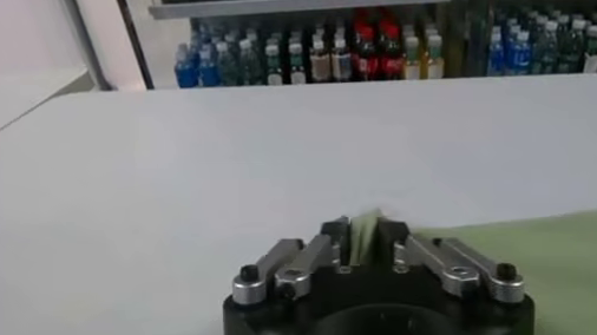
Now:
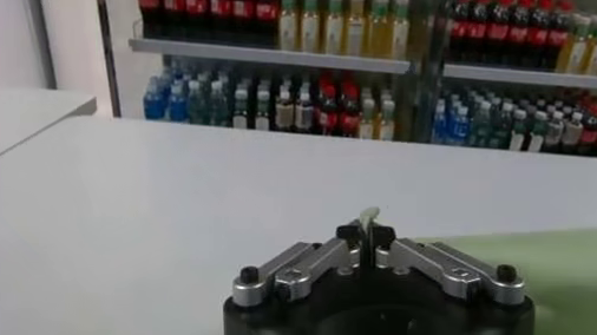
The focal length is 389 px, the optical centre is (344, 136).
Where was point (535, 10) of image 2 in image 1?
out of view
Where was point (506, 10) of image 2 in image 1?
out of view
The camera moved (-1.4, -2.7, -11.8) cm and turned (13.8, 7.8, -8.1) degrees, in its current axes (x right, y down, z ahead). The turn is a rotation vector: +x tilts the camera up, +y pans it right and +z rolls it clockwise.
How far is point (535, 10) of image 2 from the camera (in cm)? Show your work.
In image 1: out of view, so can't triangulate
Depth by eye ≈ 127.6 cm
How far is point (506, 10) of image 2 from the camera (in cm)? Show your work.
In image 1: out of view, so can't triangulate
Depth by eye ≈ 125.5 cm
